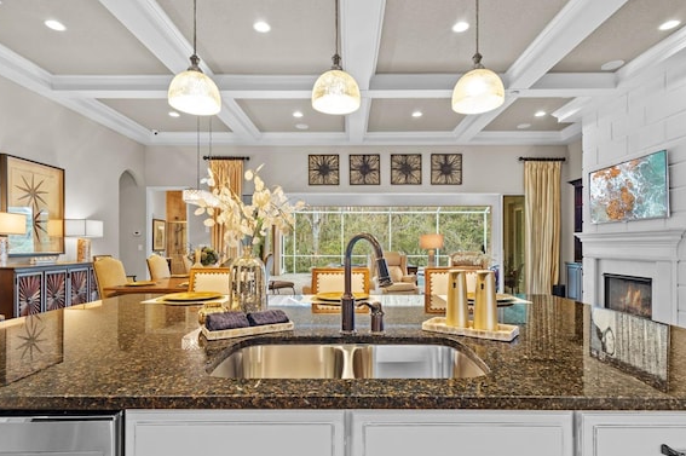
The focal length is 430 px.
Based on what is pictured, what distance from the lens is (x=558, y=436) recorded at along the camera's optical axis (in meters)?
0.89

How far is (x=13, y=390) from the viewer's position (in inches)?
36.3

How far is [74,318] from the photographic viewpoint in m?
1.73

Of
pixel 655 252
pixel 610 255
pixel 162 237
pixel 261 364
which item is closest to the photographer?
pixel 261 364

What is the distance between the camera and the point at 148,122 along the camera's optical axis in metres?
6.17

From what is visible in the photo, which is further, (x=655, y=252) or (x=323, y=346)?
(x=655, y=252)

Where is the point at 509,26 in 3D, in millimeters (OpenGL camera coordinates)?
(1285, 1555, -3284)

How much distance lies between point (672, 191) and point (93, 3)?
4781 millimetres

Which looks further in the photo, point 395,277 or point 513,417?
point 395,277

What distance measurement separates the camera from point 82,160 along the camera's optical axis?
17.7ft

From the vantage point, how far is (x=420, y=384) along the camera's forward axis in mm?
973

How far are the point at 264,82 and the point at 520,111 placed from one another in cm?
329

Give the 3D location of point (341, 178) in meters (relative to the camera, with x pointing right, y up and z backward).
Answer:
(-0.02, 0.80, -6.93)

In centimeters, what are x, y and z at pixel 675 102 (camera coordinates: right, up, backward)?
(281, 106, -359)

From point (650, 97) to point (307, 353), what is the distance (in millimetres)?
4177

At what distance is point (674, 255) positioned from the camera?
11.8 feet

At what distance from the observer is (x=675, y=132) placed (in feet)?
11.8

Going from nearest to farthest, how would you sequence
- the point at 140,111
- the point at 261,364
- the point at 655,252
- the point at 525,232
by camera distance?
the point at 261,364, the point at 655,252, the point at 140,111, the point at 525,232

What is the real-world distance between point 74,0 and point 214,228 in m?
4.21

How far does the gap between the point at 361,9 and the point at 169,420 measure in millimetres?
2723

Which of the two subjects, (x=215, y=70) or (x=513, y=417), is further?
(x=215, y=70)

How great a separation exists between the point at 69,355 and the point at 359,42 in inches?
115

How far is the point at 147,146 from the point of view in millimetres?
7032
